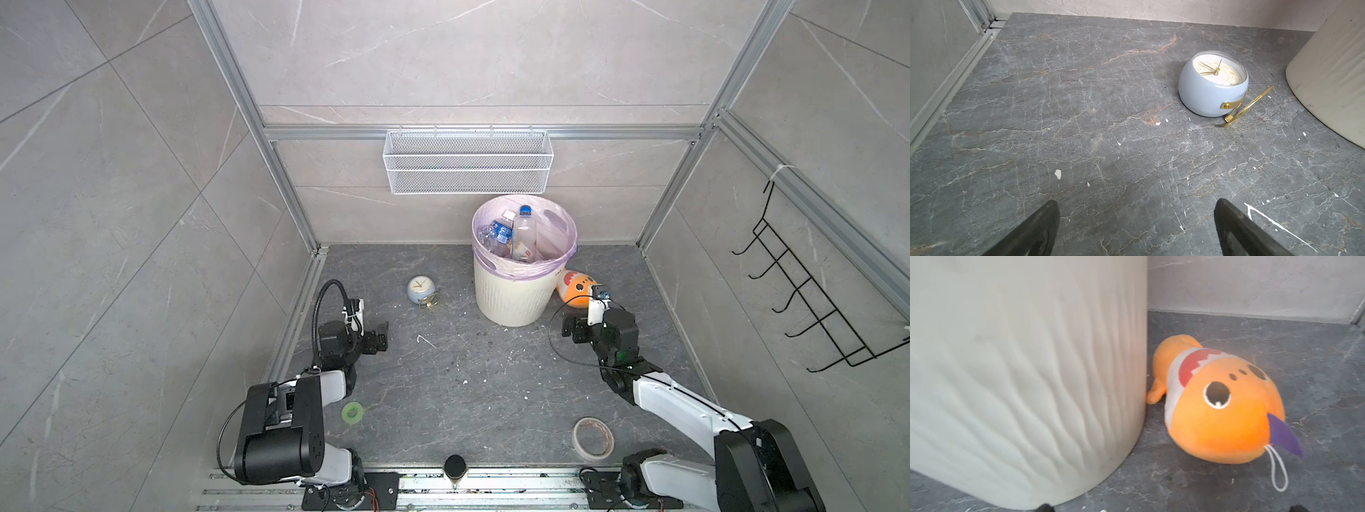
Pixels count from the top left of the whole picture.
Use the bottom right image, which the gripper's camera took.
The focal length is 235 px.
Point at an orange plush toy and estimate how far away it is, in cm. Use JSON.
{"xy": [1222, 417], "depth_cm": 19.6}
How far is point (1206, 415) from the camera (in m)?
0.20
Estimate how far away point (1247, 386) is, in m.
0.20
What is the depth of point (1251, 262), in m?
0.41
